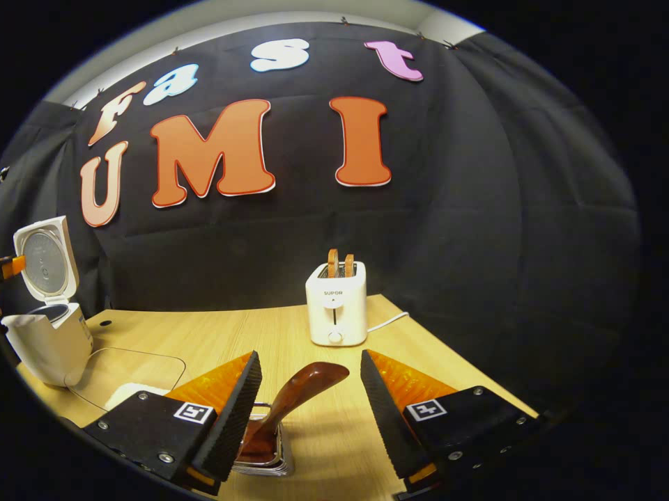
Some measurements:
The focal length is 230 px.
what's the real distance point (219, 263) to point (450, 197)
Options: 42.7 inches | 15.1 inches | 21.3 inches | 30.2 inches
30.2 inches
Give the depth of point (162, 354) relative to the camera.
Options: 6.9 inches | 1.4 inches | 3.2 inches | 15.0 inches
15.0 inches
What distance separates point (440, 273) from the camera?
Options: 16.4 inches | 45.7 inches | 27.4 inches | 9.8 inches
27.4 inches
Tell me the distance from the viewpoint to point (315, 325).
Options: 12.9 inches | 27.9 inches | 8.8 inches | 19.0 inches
19.0 inches
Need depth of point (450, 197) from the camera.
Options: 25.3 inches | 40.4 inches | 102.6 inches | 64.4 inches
25.3 inches
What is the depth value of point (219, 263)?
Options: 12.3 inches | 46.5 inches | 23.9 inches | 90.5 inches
23.9 inches
